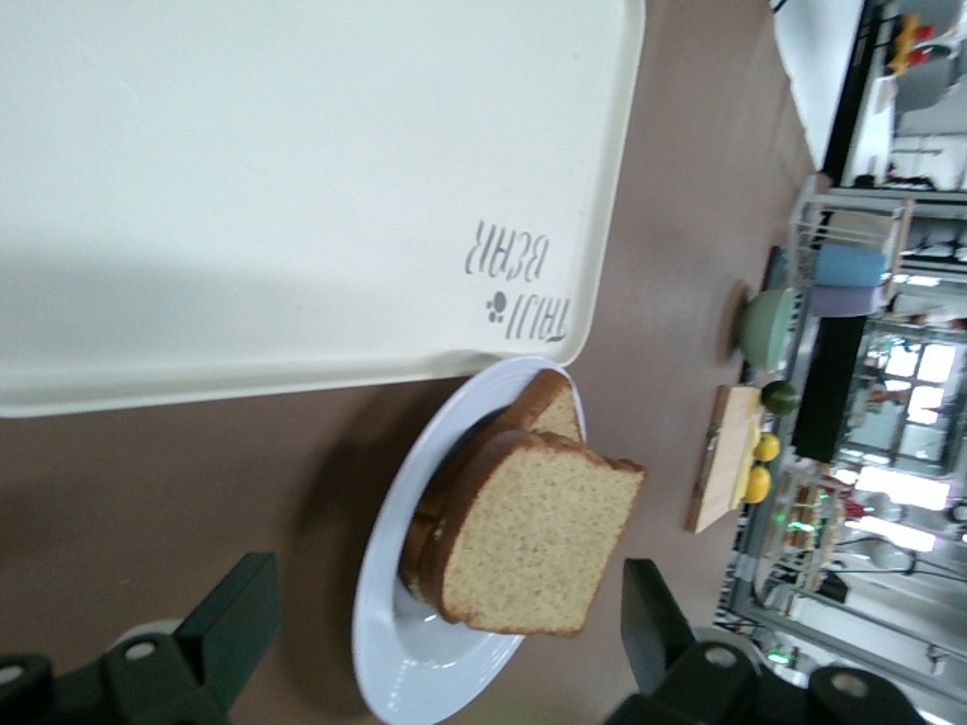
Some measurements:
Image up/down needed from the gripper axis for the tray located at <263, 197>: Up.
nearest fingertip candidate the plate located at <420, 665> vs the bread located at <519, 550>: The bread.
the tray located at <263, 197> forward offset from the fingertips along the approach axis: 2 in.
the tray located at <263, 197> offset left or right of the jaws: 3 in left.
